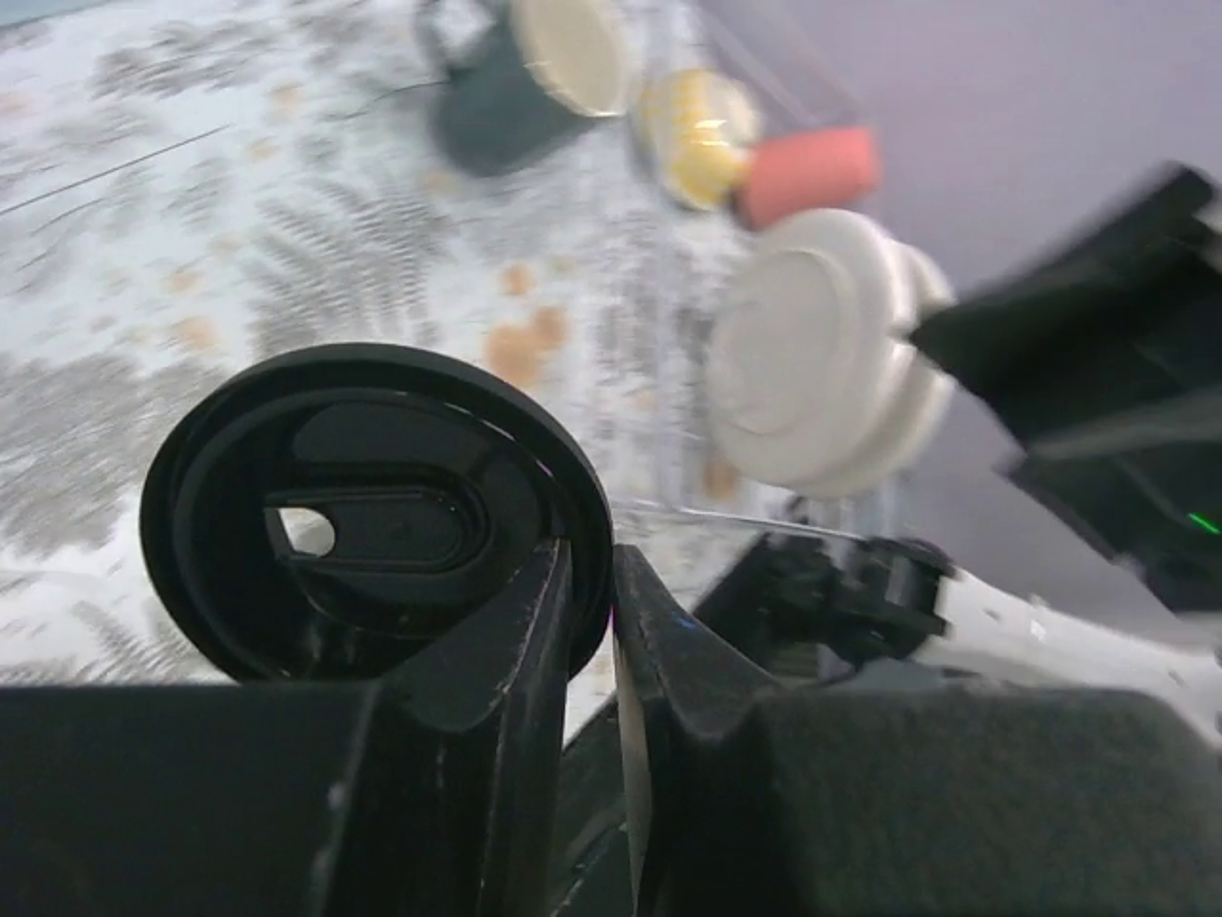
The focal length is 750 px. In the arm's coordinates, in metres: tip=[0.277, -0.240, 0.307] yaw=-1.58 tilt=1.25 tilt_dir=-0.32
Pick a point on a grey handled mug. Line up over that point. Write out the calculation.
Grey handled mug: at (545, 75)
Going straight down, the gripper lands at: (589, 556)
Error right in the picture ≈ 0.103 m, after correcting for the viewing angle (in raw pixels, the point is left of the landing spot)
Error up in the picture ≈ 0.279 m
Picture right, in the arm's axes = (cos(yaw), sin(yaw)) = (cos(-1.58), sin(-1.58)) = (-0.009, -1.000)
Picture up, in the arm's axes = (-sin(yaw), cos(yaw)) = (1.000, -0.009)
Move = error right × picture right + error up × picture up = 0.103 × (-0.009, -1.000) + 0.279 × (1.000, -0.009) = (0.278, -0.106) m
Target = tip + move = (0.277, -0.240) + (0.278, -0.106) = (0.555, -0.346) m
Length of the move = √(0.278² + (-0.106)²) = 0.298 m
Lined up before moving (within 0.02 m)? 0.298 ≥ 0.02, so no
